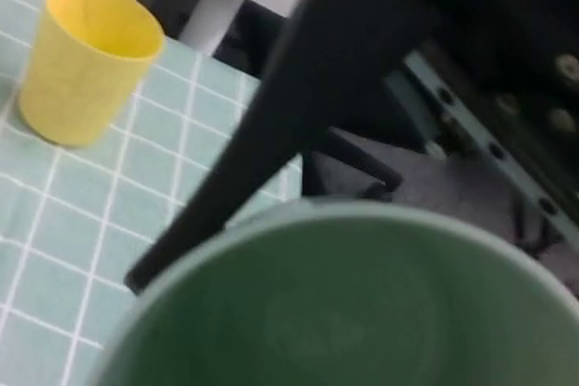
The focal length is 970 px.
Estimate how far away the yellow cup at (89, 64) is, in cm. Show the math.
Real size ≈ 6.5 cm
Opposite edges: (33, 50), (140, 78)
Size in pixels = √((140 - 33)² + (78 - 50)²) = 111 px
Distance = focal length · real size / size in pixels = 970 · 6.5 / 111 = 56.8 cm
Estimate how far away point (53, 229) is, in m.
0.558
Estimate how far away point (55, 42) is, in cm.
55.6
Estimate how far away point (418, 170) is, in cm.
225.5
